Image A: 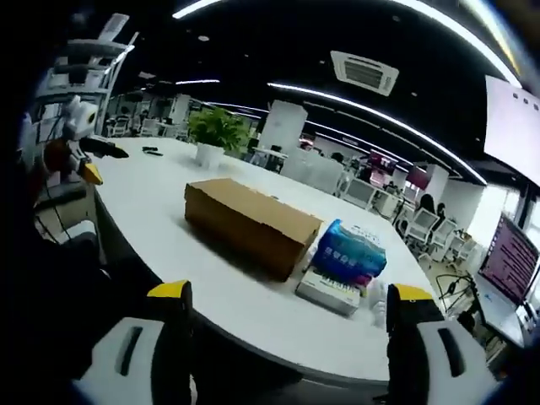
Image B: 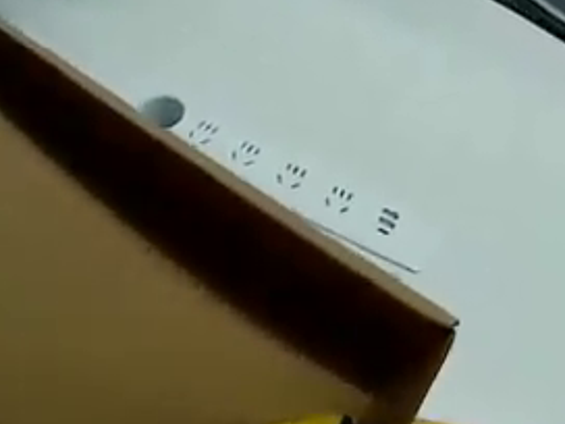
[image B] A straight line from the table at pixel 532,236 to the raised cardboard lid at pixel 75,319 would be 37.7 cm long.
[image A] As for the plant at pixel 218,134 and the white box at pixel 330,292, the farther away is the plant.
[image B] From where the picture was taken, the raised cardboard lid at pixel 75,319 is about 12.6 cm away.
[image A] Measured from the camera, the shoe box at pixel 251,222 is 31.3 cm away.
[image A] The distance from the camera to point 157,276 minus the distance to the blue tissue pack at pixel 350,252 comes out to -9.9 cm.
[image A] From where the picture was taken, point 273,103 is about 531.5 cm away.
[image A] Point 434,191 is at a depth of 412.3 cm.
